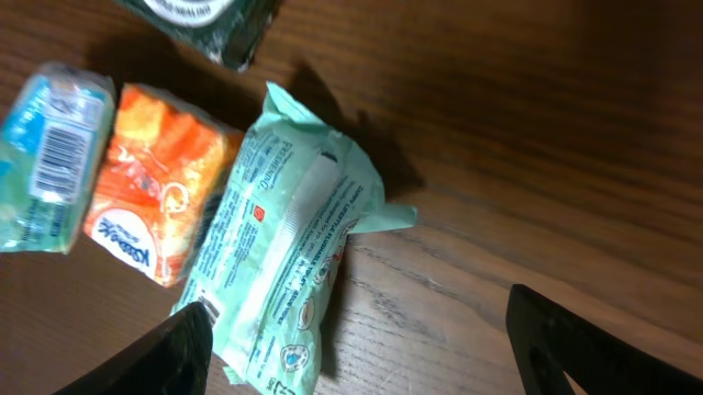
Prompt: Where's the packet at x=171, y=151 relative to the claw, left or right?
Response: left

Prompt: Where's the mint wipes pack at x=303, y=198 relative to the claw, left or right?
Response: left

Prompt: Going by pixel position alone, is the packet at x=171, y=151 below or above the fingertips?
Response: above

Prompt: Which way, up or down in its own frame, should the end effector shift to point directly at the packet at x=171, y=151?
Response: up

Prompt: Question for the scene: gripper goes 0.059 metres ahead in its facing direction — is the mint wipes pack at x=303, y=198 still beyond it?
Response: no

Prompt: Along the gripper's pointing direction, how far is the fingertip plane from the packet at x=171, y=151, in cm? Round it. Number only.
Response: 6

